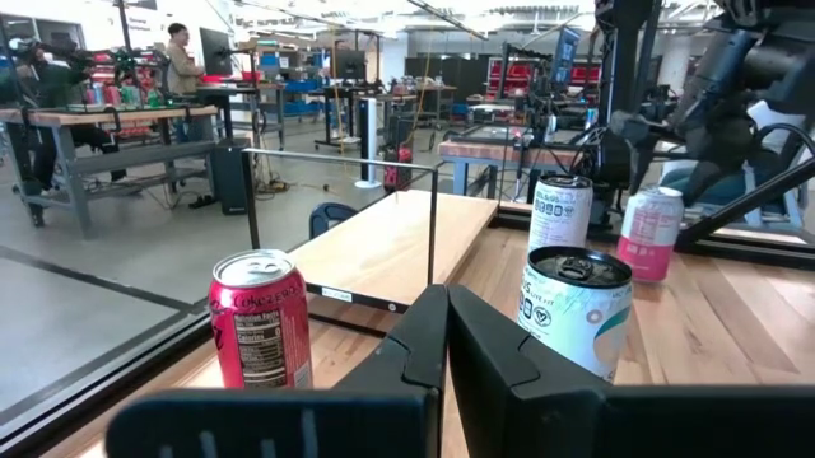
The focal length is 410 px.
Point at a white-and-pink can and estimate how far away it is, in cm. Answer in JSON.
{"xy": [655, 210], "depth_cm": 52.0}
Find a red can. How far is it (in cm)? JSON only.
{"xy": [259, 312], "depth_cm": 26.4}
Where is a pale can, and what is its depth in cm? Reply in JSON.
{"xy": [576, 286], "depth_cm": 20.5}
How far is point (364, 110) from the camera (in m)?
3.89
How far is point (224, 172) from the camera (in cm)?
351.7
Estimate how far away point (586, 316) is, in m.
0.21
